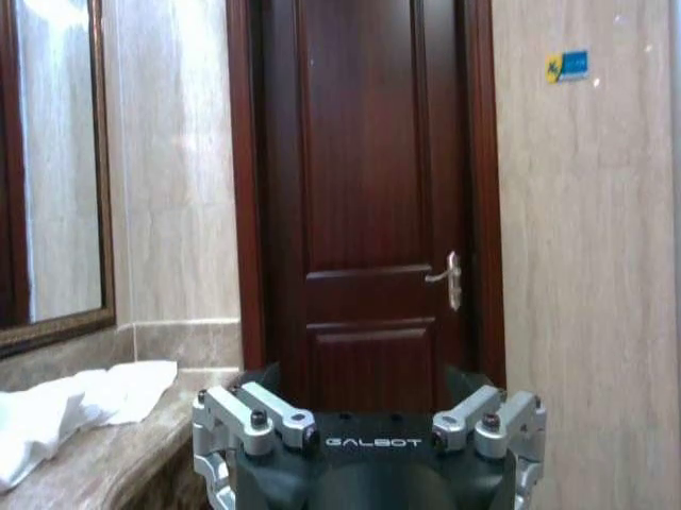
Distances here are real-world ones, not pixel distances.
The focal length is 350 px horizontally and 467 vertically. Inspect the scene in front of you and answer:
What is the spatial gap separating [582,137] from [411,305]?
643mm

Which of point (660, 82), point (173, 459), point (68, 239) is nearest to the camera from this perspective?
point (173, 459)

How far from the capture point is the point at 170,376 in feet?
3.400

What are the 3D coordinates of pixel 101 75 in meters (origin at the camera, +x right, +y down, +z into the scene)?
(-0.730, -0.412, 1.035)

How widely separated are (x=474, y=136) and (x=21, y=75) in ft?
4.923

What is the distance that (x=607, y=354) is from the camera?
1.034 metres

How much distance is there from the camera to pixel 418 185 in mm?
1172

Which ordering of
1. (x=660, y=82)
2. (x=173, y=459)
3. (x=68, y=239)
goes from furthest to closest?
(x=68, y=239) → (x=660, y=82) → (x=173, y=459)

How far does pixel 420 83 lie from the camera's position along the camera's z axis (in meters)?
1.167

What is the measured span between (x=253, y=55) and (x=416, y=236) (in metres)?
0.701

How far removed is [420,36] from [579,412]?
1.028m

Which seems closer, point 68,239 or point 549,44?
point 549,44

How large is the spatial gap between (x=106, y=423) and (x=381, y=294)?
803 mm

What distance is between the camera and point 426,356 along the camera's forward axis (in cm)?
118.0

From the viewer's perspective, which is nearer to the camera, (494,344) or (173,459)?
(173,459)

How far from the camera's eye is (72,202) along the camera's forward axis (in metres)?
1.166

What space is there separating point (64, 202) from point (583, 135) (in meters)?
1.677

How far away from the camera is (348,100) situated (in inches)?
46.82

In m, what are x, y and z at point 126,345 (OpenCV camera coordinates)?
(-0.696, 0.209, 1.098)

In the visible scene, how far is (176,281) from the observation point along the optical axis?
1142 millimetres

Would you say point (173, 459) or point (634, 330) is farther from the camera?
point (634, 330)

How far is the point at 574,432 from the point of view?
3.427 feet

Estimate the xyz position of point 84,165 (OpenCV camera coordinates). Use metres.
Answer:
(-0.882, -0.238, 1.168)
